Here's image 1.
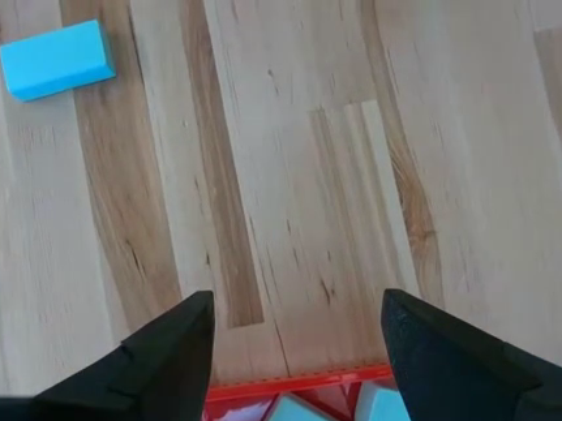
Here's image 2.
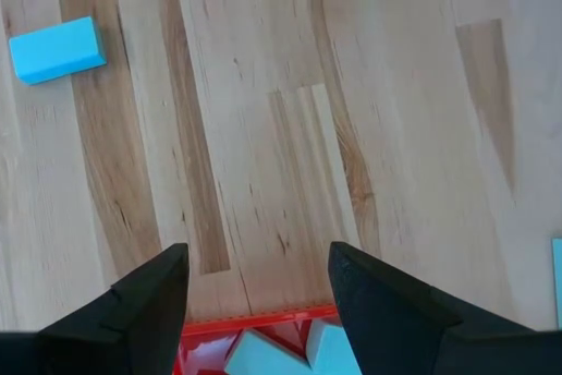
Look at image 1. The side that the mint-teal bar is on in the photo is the left.
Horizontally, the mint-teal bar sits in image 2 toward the left.
